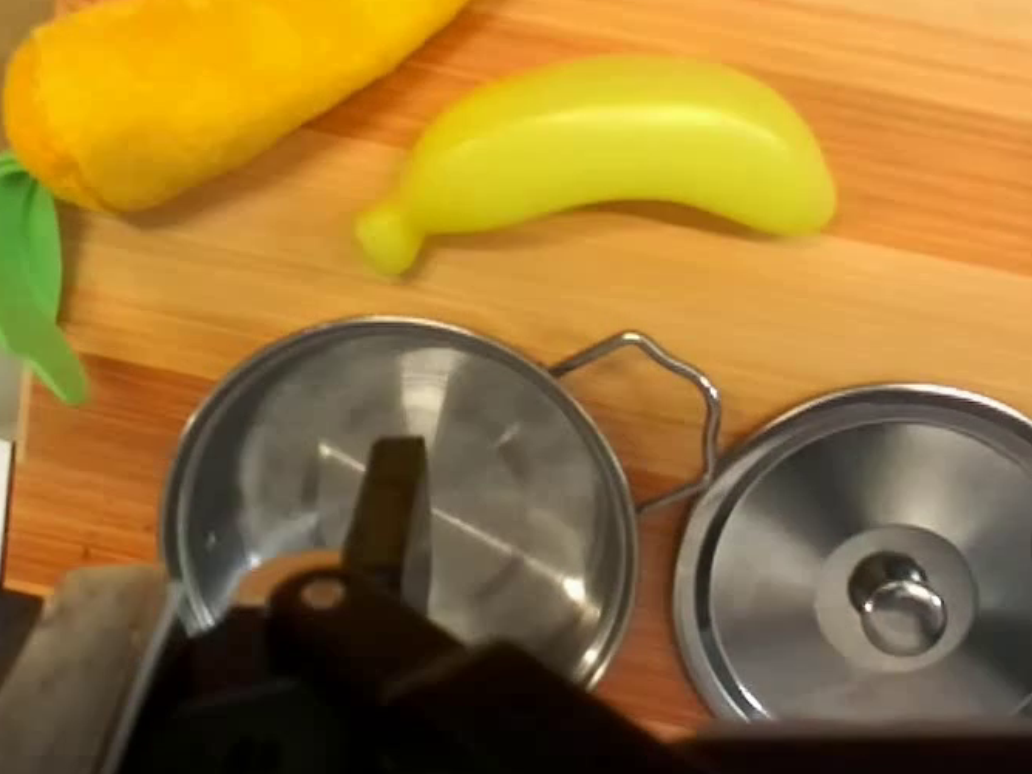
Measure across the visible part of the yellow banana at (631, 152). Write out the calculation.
True size ≈ 8.3 cm
Edge pixels: (400, 175), (815, 135)
Size in pixels = √((815 − 400)² + (175 − 135)²) = 417 px
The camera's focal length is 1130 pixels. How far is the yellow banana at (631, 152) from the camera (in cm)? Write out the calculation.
Distance from the camera = focal length × true size ÷ size in pixels = 1130 × 8.3 ÷ 417 = 22.5 cm
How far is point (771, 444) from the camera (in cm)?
25.3
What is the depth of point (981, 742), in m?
0.09
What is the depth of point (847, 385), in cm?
25.1
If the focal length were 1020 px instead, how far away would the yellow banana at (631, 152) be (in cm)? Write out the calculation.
Distance from the camera = focal length × true size ÷ size in pixels = 1020 × 8.3 ÷ 417 = 20.3 cm
